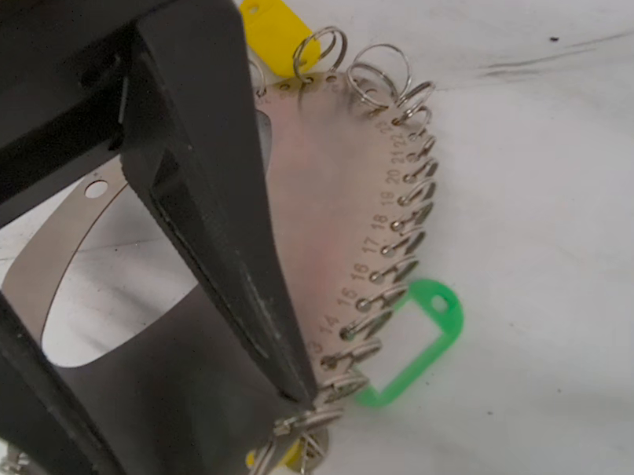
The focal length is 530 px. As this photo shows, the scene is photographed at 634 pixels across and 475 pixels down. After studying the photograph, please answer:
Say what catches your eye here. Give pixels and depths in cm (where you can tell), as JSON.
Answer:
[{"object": "yellow tag", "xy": [276, 26]}, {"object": "green tag", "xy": [413, 348], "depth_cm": 18.1}, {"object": "keyring", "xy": [341, 184]}]

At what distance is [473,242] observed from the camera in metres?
0.193

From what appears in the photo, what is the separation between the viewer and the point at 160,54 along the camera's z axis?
0.089 metres

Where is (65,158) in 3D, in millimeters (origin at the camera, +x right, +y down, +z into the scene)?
(-60, -18, 118)

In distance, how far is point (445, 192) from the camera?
0.199 metres

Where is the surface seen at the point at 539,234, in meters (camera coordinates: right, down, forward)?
(0.073, -0.001, 0.193)

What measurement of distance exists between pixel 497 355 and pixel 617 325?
37mm

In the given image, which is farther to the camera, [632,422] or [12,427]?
[632,422]

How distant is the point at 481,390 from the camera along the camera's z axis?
177 mm

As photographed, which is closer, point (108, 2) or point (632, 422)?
point (108, 2)

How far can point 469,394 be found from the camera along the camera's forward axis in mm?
176

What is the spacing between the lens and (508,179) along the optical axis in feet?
0.656

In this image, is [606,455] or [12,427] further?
[606,455]

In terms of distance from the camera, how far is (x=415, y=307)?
0.609 feet

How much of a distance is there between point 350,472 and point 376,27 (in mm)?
161

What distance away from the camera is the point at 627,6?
22.2 cm

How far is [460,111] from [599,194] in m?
0.053

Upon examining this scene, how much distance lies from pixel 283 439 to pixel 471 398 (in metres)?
0.075
